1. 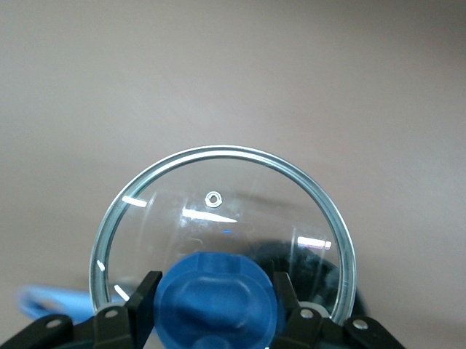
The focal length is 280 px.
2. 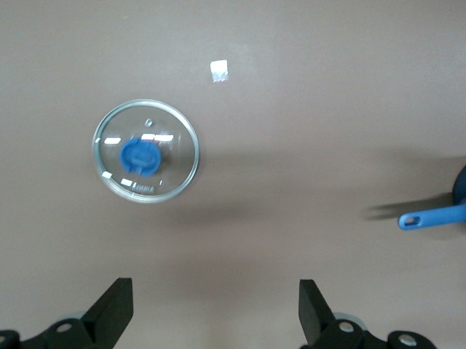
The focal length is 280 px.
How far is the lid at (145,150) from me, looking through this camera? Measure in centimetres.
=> 43.0 cm.
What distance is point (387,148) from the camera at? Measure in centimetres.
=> 51.3 cm.
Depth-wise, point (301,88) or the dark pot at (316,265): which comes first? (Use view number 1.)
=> The dark pot at (316,265).
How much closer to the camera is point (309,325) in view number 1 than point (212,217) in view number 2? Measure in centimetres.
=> 40.9 cm.
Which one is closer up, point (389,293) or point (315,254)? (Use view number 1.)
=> Point (315,254).
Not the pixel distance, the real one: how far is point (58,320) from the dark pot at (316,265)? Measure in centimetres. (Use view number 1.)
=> 18.3 cm.
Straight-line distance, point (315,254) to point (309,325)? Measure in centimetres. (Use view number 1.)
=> 13.8 cm.
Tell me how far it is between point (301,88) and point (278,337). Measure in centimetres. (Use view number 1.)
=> 33.1 cm.
